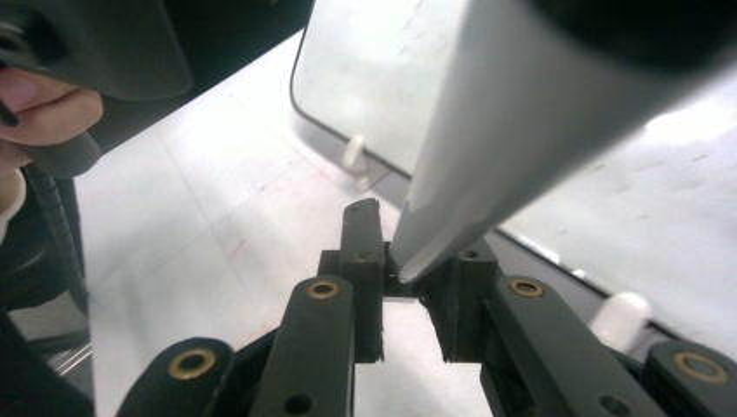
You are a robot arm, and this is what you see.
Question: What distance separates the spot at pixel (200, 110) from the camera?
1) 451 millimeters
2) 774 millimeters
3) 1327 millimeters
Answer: 1

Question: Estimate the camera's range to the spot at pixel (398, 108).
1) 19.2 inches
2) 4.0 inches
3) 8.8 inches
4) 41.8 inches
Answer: 3

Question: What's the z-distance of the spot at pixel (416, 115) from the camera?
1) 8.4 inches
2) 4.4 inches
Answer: 1

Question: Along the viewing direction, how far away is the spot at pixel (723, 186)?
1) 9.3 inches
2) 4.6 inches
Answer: 2

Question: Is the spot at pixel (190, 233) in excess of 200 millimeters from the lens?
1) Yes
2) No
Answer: 1

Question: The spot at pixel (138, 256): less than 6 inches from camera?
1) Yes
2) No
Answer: 2

